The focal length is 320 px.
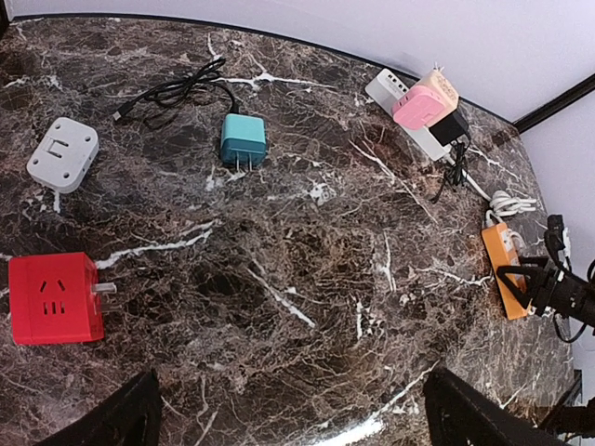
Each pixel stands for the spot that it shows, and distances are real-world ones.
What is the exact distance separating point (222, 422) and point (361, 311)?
0.581 feet

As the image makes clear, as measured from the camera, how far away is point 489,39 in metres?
0.451

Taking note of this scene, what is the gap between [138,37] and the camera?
0.312m

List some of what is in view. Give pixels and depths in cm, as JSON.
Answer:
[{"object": "peach adapter", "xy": [437, 88], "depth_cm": 36.5}, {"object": "red socket cube", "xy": [53, 298], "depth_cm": 16.3}, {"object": "white power strip", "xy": [387, 88], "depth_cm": 42.0}, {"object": "pink adapter", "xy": [416, 108], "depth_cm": 37.6}, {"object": "black plug", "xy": [453, 127], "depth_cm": 39.8}]

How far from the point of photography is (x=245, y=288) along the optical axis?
0.921ft

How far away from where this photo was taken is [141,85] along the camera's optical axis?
297mm

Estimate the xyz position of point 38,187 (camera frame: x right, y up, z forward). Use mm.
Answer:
(-227, 33, 225)

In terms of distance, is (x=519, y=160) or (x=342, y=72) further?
(x=519, y=160)

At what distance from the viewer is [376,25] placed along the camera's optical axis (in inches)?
16.85

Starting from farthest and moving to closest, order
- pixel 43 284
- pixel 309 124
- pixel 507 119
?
pixel 507 119 > pixel 309 124 > pixel 43 284

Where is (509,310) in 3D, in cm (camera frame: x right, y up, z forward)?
(35.1, -13.8, 41.3)

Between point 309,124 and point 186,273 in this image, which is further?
point 309,124

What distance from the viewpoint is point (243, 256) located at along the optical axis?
28.9cm

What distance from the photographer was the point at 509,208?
492 mm

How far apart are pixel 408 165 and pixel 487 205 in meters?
0.204

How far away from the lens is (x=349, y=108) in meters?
0.412

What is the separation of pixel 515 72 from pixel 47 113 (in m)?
0.843

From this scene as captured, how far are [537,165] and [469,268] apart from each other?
23.38 inches
